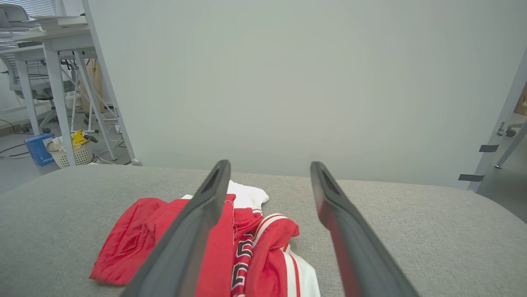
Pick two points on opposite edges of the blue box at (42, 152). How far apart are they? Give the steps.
Real span ≈ 21.3 cm
Edges: (38, 135), (46, 164)
Apparent span = √((46 − 38)² + (164 − 135)²) = 30 px
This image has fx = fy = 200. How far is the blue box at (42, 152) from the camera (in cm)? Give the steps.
Distance = focal length × real span / apparent span = 200 × 21.3 / 30 = 142.0 cm
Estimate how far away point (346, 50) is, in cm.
50.1
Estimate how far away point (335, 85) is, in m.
0.540
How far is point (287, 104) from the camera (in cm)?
59.1
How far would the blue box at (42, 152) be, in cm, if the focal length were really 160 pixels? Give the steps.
Distance = focal length × real span / apparent span = 160 × 21.3 / 30 = 113.6 cm
